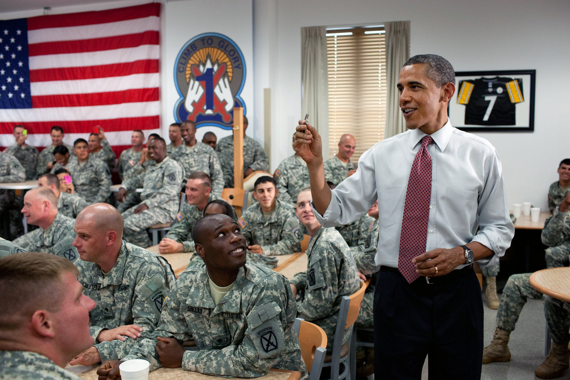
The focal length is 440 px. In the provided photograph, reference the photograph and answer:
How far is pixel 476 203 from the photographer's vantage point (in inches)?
56.8

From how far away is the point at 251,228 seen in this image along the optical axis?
3.84 metres

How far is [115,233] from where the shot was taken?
2.01 meters

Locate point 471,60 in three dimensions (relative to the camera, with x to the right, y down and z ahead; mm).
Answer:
(2478, -1718, 5879)

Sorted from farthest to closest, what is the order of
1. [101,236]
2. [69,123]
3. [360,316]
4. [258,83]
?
[69,123] > [258,83] > [360,316] > [101,236]

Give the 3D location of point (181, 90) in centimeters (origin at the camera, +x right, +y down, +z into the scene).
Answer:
(-161, -156, 688)

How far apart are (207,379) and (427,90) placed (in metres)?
1.18

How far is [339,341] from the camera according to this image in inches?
82.6

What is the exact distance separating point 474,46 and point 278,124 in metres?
2.90

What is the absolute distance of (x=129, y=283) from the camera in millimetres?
1976

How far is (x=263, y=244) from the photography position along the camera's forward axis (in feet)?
12.5

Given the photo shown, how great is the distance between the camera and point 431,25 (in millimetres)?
6004

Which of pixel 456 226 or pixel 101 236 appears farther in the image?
pixel 101 236

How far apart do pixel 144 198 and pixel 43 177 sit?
43.0 inches

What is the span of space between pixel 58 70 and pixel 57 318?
8.01m

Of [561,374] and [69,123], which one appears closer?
[561,374]

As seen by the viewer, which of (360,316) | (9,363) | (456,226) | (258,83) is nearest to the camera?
(9,363)

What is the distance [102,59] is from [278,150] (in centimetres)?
347

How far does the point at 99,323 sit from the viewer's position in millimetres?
2006

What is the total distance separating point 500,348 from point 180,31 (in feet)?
19.6

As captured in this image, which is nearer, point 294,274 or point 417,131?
point 417,131

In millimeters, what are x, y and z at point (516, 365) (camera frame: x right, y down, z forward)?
(1634, 1241, 3117)

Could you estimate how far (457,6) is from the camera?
590cm
